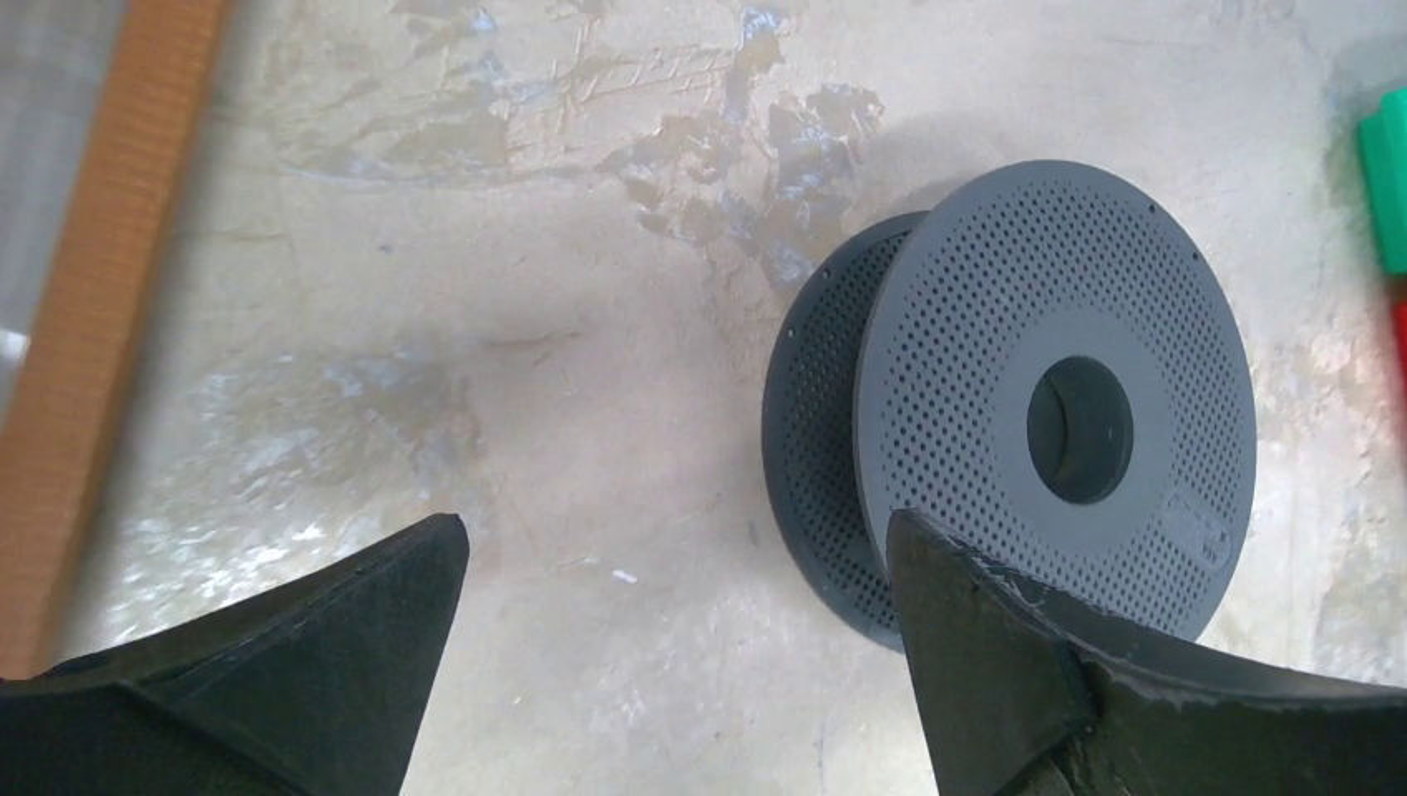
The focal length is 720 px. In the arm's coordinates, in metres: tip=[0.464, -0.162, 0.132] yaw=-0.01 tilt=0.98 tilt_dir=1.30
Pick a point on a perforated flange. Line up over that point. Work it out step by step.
Perforated flange: pixel (808, 397)
Spot straight below the gripper: (575, 505)
Offset right in the image ≈ 0.094 m
Offset up in the image ≈ 0.042 m
Image right, in the arm's axes = (cos(yaw), sin(yaw)) = (cos(-0.01), sin(-0.01)) = (1.000, -0.010)
Image up, in the arm's axes = (-sin(yaw), cos(yaw)) = (0.010, 1.000)
Move = offset right × image right + offset up × image up = 0.094 × (1.000, -0.010) + 0.042 × (0.010, 1.000) = (0.094, 0.041) m
New position = tip + move = (0.464, -0.162) + (0.094, 0.041) = (0.558, -0.121) m
Distance to move = √(0.094² + 0.041²) = 0.103 m
Already lined up (within 0.02 m)? 0.103 ≥ 0.02, so no
